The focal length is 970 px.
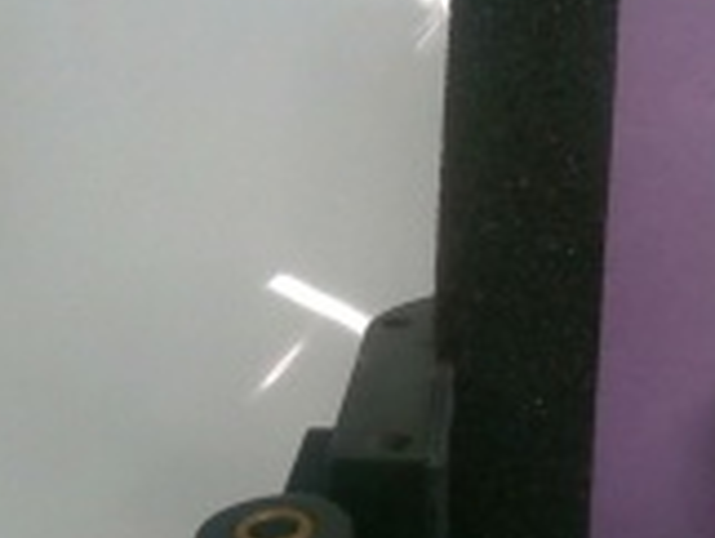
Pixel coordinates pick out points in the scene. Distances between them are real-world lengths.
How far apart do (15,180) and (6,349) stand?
1.52 inches

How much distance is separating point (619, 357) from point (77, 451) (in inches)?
6.34

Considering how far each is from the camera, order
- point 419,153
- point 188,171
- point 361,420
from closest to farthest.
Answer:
point 361,420 < point 419,153 < point 188,171

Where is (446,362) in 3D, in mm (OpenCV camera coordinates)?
(8, 9, 89)

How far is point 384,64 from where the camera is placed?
20.2 cm

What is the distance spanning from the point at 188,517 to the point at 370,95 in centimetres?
9.6

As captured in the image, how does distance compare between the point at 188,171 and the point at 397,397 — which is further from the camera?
the point at 188,171

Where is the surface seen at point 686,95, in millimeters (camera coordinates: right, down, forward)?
(30, -16, 85)

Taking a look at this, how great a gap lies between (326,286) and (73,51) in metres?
0.084

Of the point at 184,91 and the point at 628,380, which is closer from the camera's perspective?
the point at 628,380

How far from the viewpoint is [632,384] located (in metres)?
0.086

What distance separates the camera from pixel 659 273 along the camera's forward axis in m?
0.085

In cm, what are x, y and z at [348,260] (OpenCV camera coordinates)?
(-0.1, -0.2, 20.0)

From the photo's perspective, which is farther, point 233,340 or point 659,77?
point 233,340

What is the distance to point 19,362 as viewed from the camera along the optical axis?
8.99 inches

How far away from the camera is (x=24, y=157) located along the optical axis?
0.770ft

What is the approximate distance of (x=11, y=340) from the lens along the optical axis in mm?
230

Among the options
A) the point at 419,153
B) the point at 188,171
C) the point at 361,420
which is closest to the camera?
the point at 361,420

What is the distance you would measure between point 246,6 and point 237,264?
56 mm

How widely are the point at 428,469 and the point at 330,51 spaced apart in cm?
14.7

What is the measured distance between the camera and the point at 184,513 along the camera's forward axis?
20.7 centimetres

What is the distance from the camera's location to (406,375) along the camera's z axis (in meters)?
0.088

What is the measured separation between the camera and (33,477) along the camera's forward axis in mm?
223
